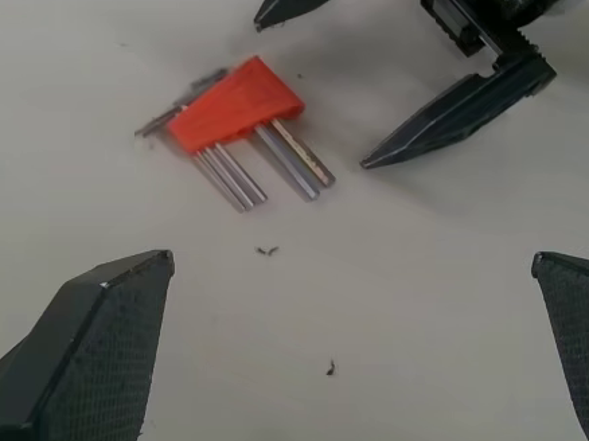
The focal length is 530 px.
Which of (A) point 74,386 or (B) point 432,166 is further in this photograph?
(B) point 432,166

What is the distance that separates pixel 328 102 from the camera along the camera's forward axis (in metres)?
0.215

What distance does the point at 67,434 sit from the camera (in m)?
0.061

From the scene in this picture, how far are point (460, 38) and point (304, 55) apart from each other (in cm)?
6.6

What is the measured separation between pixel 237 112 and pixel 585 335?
149 mm

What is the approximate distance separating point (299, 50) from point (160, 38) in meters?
0.058

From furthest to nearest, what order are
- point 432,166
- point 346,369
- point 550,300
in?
1. point 432,166
2. point 346,369
3. point 550,300

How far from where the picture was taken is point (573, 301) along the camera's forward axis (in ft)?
0.284

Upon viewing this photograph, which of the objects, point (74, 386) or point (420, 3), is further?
point (420, 3)

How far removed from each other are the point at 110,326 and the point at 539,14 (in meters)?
0.194

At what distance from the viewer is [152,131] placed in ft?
0.647

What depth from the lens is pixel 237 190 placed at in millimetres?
189

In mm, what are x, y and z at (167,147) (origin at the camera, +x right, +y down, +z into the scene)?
(-46, -27, 194)

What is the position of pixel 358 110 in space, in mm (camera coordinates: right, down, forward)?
(26, -44, 214)

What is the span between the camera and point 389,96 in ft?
0.720

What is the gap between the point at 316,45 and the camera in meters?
0.230

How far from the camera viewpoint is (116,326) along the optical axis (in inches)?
2.95

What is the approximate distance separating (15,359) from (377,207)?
144 millimetres

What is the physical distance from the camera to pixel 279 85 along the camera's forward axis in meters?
0.209

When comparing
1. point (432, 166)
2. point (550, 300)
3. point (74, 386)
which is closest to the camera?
point (74, 386)

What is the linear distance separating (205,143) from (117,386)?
0.131m

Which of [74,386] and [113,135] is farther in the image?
[113,135]

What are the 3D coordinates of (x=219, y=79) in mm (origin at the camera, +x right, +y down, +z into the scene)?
(-29, -56, 212)
